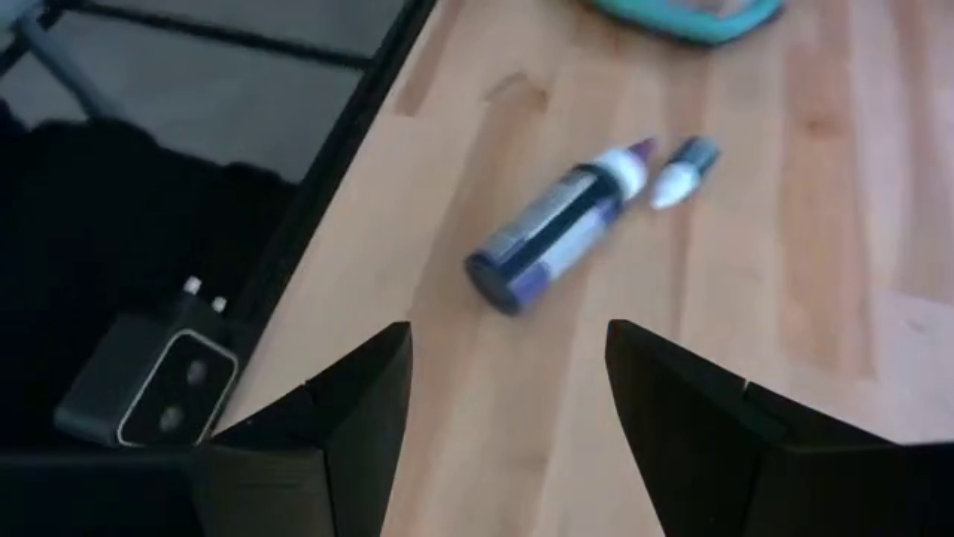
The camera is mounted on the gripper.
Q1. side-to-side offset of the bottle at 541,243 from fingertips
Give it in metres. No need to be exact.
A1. right by 0.02

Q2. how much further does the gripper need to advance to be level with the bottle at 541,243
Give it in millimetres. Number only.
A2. 103

